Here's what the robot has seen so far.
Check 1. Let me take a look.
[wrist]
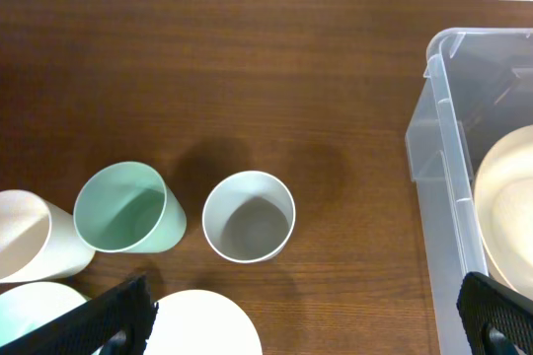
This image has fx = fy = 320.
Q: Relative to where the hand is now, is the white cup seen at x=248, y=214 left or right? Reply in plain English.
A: Going by the photo, left.
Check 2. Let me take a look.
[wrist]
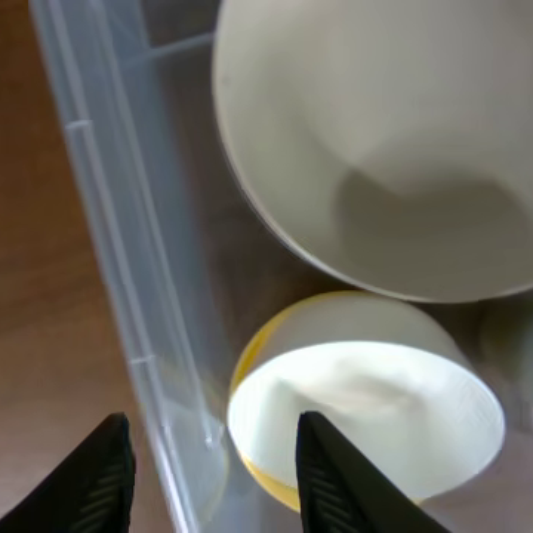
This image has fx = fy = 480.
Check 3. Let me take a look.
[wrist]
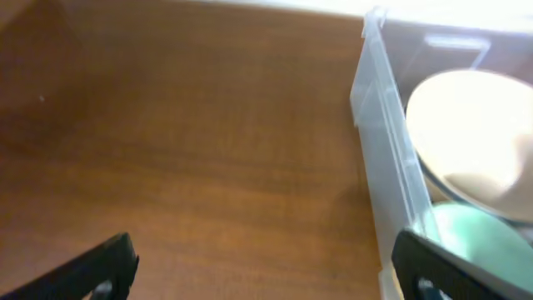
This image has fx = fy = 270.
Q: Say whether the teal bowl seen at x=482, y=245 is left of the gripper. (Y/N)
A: N.
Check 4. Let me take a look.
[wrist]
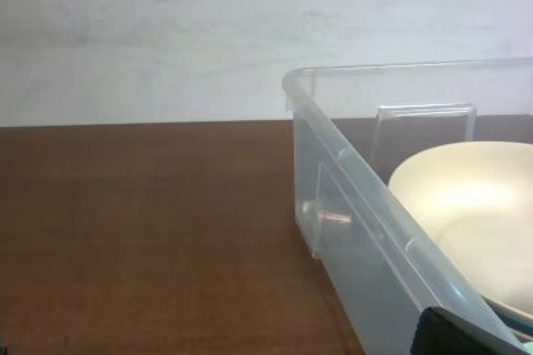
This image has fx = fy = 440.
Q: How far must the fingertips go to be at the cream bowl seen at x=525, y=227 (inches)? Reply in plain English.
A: About 14.1 inches from the cream bowl seen at x=525, y=227.
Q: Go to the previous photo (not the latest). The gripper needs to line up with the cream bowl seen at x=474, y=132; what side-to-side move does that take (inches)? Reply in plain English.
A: Just about 11.2 inches to the right.
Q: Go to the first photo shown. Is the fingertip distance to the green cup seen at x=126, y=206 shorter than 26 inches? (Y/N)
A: Y.
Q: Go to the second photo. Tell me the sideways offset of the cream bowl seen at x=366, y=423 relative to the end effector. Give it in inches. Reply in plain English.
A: Just about 3.0 inches to the right.
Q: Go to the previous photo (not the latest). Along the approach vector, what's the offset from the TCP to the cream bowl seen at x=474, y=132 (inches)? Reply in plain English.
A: 10.7 inches along the approach axis.
